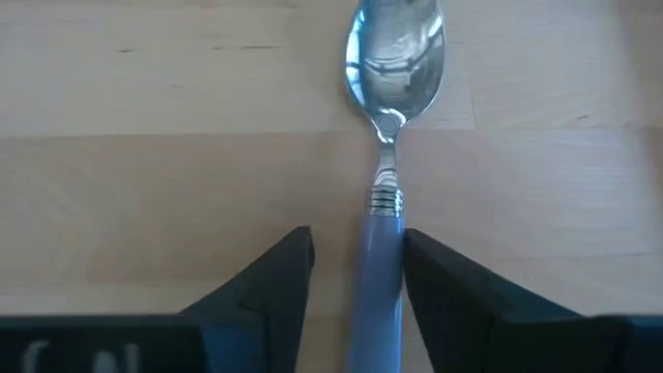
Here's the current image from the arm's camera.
In the gripper's frame of reference, is the purple-handled spoon at (388,123) up or down from the jaws' axis, and how much? Measure in millimetres.
Up: 36 mm.
How far sideways must you move the gripper to be aligned with the purple-handled spoon at (388,123)? Measure in millimetres.
Right: 8 mm.
What is the depth gap between the gripper fingertips and the purple-handled spoon at (388,123), along the approach direction only? Measure in millimetres.
Roughly 13 mm.
